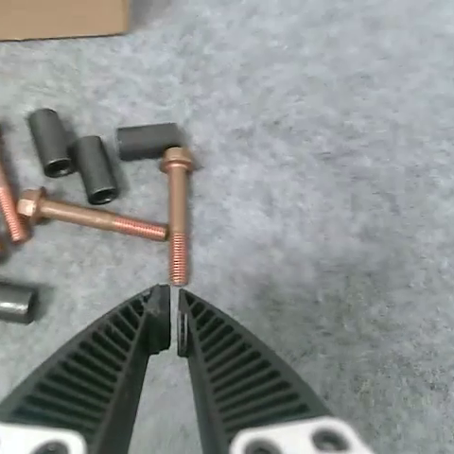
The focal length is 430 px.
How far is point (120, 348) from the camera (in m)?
0.103
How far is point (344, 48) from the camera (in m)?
0.295
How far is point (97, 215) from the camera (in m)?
0.221
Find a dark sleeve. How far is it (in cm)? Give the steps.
Pixel: (147, 142)
Endpoints: (149, 125), (152, 158)
Size in the image = √((152 − 149)² + (158 − 125)²) = 33 px
Actual size ≈ 1.8 cm
Depth = focal length × actual size / size in the image = 430 × 1.8 / 33 = 23.5 cm
